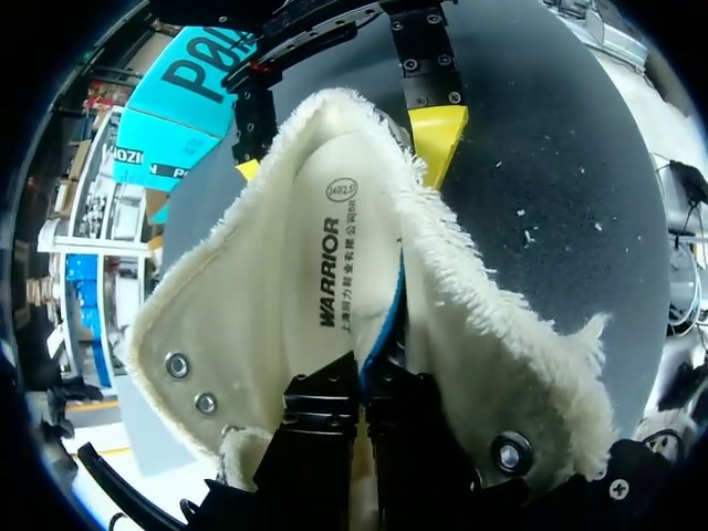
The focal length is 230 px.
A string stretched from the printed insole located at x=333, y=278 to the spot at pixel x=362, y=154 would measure 62mm.
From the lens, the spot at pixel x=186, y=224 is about 264mm away.
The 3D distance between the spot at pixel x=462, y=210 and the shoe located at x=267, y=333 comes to 109mm.
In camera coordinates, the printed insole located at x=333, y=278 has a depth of 111mm.
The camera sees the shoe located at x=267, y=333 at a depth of 103mm.
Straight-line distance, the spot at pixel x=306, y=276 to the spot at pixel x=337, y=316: 26mm.
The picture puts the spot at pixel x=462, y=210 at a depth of 98mm.
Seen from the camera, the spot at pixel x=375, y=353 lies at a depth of 98mm.
